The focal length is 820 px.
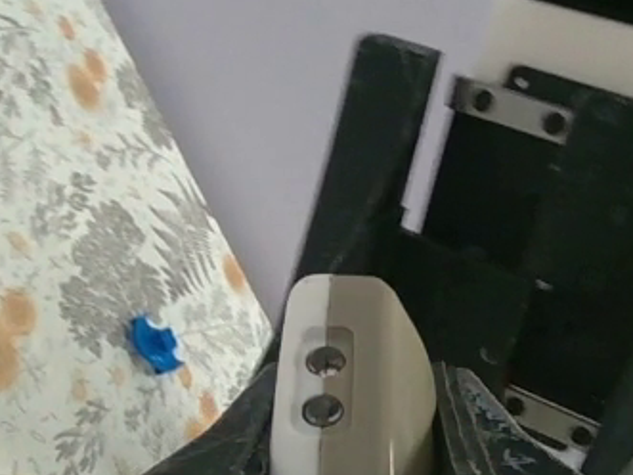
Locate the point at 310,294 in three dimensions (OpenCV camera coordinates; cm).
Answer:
(-0.1, 0.8, 11.6)

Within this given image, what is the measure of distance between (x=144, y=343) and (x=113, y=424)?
0.073 meters

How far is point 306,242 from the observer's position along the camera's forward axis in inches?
8.00

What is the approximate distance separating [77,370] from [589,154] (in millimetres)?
441

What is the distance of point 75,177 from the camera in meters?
0.643

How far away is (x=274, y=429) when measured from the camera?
0.103m

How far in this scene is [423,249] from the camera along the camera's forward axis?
0.225m

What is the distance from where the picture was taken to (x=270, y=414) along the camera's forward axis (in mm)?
112

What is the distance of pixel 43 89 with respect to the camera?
2.121 ft

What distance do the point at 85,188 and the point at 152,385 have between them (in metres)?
0.160

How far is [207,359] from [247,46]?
300 millimetres

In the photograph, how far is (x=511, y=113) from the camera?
21.6cm

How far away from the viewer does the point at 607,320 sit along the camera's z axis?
0.208 m

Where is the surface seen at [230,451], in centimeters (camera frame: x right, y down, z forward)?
(-1.0, 2.6, 10.0)

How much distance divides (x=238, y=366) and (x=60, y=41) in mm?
323

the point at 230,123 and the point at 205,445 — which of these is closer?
the point at 205,445

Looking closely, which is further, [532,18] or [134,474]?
[134,474]

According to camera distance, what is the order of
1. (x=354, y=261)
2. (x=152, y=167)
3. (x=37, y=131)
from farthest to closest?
(x=152, y=167), (x=37, y=131), (x=354, y=261)

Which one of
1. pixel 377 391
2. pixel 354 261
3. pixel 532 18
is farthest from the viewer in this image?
pixel 532 18

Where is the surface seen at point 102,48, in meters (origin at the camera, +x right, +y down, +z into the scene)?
(-0.188, -0.166, 0.755)

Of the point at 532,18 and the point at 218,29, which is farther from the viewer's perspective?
the point at 218,29

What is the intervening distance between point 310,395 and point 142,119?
2.313ft

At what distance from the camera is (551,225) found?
0.678ft
